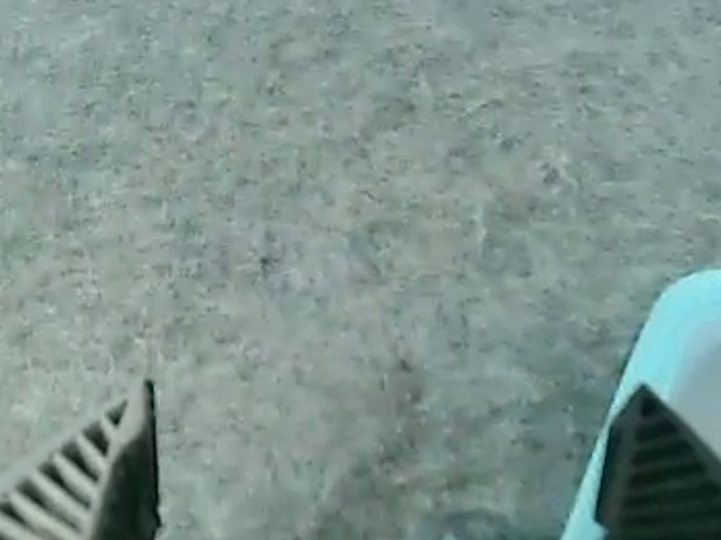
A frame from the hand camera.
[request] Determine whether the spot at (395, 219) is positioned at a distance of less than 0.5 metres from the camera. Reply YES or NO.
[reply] YES
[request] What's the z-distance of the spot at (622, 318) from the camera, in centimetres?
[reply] around 22.5 centimetres
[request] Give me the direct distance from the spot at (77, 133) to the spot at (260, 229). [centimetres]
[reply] around 6.5 centimetres
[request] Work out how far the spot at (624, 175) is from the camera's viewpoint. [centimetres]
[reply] around 24.6 centimetres
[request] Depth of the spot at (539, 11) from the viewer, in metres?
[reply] around 0.279 metres
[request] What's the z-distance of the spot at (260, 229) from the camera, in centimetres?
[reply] around 24.3 centimetres
